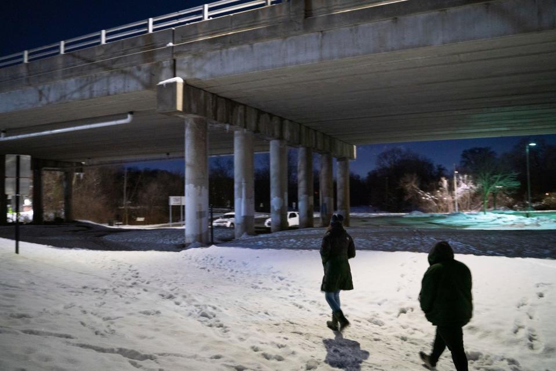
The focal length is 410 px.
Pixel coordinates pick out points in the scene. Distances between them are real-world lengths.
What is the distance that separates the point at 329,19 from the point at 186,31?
5949 mm

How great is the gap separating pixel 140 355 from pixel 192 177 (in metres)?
14.3

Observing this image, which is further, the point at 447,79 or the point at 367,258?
the point at 447,79

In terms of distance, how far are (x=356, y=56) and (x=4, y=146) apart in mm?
31686

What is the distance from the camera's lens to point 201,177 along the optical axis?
60.0 ft

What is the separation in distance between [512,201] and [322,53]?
62.4 metres

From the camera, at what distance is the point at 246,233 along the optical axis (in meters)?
22.0

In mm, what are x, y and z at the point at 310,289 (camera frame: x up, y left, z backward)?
(-2378, -742, -9453)

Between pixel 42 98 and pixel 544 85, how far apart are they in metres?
22.8

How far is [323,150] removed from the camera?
1212 inches

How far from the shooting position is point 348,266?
20.7 feet

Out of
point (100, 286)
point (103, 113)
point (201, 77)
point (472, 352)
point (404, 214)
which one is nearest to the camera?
point (472, 352)

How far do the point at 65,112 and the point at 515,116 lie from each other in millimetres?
25159

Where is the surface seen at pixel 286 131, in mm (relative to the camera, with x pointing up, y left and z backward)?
(3235, -490, -24953)

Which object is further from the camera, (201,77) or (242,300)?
(201,77)

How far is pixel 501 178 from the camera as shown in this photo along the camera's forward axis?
5909cm

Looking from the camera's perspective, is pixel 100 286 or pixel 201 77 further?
pixel 201 77

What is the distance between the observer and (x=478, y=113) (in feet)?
76.7

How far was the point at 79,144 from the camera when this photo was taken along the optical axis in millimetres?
32594

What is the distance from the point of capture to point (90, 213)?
61.1 metres

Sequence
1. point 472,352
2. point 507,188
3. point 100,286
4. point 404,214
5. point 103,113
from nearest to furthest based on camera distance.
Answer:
1. point 472,352
2. point 100,286
3. point 103,113
4. point 404,214
5. point 507,188

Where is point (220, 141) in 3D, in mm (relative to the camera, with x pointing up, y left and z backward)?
(3412, 4416, -31828)

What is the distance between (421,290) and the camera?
15.7ft
